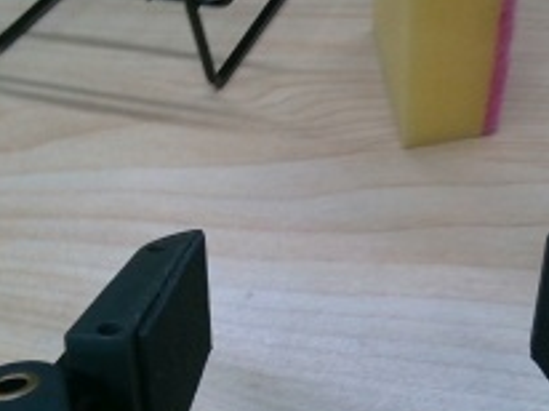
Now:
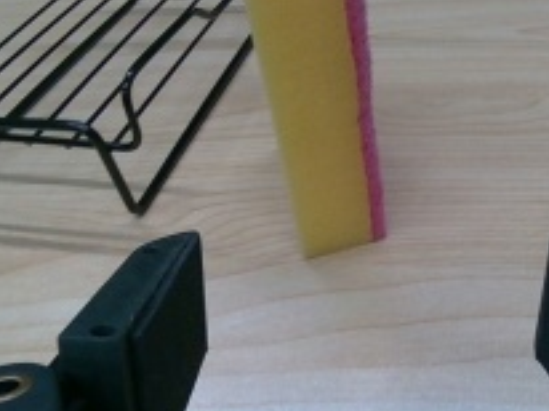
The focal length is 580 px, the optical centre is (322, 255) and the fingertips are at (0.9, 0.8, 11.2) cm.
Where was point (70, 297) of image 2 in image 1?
[141, 166]
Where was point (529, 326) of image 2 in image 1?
out of view
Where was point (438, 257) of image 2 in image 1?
out of view
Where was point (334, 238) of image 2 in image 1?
[441, 127]
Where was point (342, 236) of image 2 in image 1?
[447, 129]
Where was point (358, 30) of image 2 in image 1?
out of view
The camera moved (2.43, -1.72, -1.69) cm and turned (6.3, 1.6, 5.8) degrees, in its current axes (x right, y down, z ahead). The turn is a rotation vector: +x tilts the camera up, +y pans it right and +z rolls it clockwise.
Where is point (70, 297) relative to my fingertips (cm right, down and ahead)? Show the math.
Same point in image 1: (141, 166)
Lens distortion: small
Without the rotation = (141, 166) rotated by (-6.3, -1.6, -5.8) degrees = (120, 249)
Shift in x = 120 - 70 = 50 px
Pixels from centre = 120 - 322 = -202 px
Depth = (focal length * move right - pixels from centre * move ahead) / shift = (580 * 2.43 - (-202) * (-1.69)) / 50 = (1409.4 - 341.38) / 50 = 1068.02 / 50 = 21.4 cm
Right of the camera = (x - centre x) * depth / focal length = (70 - 322) * 21.4 / 580 = -9.3 cm
Down from the camera = (y - centre y) * depth / focal length = (297 - 255) * 21.4 / 580 = 1.5 cm
Offset = (right, down, depth) - fingertips = (-9.3, 1.5, 21.4) - (0.9, 0.8, 11.2) = (-10.2, 0.7, 10.2) cm
Is that point where the fingertips would close? no
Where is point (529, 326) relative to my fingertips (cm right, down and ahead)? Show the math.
Same point in image 1: out of view, so can't triangulate
Depth by eye: about 17.2 cm
Right of the camera = (x - centre x) * depth / focal length = (529 - 322) * 17.2 / 580 = 6.1 cm
Down from the camera = (y - centre y) * depth / focal length = (326 - 255) * 17.2 / 580 = 2.1 cm
Offset = (right, down, depth) - fingertips = (6.1, 2.1, 17.2) - (0.9, 0.8, 11.2) = (5.2, 1.3, 6.0) cm
Is that point where the fingertips would close? no
